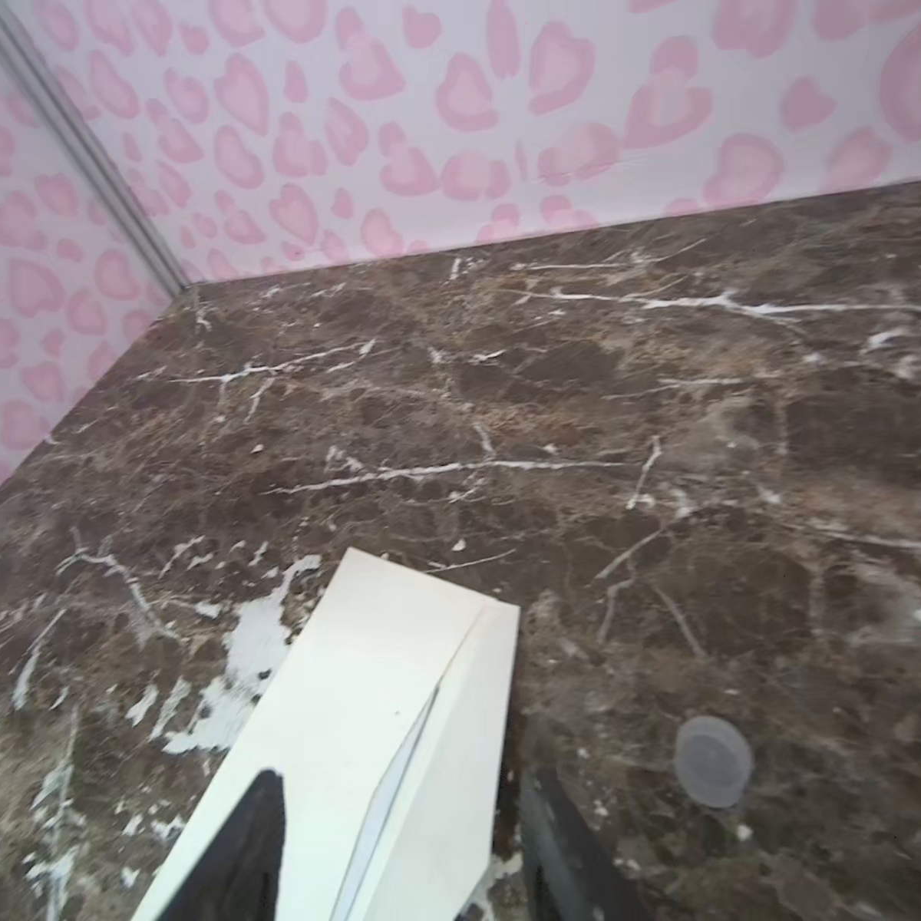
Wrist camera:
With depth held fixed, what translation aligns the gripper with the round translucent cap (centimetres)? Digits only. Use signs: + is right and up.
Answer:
(+13.3, -11.4)
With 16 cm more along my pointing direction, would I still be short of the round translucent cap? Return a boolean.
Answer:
false
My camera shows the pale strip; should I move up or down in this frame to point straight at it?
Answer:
down
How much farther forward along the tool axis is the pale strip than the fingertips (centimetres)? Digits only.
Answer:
10.4
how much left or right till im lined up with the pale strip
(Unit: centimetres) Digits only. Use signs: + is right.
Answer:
+0.1
